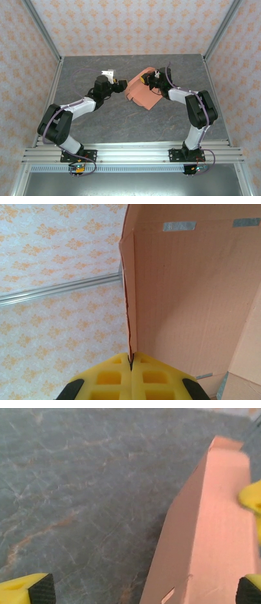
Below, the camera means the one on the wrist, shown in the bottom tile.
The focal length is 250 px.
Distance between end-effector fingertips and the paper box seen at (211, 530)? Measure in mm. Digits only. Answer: 80
